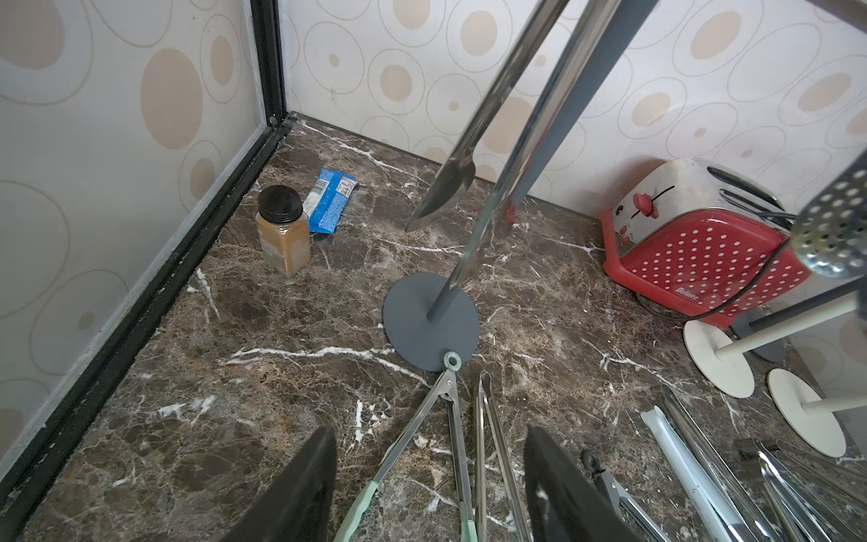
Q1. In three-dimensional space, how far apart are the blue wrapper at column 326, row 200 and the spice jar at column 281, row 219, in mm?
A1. It's about 152mm.

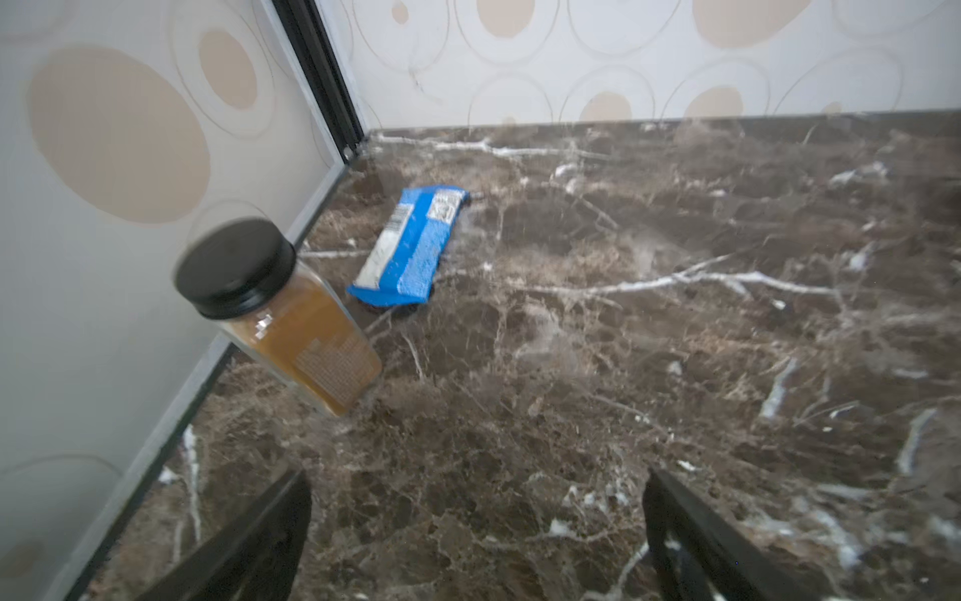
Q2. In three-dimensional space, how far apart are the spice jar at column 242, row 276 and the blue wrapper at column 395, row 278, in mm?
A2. It's about 120mm.

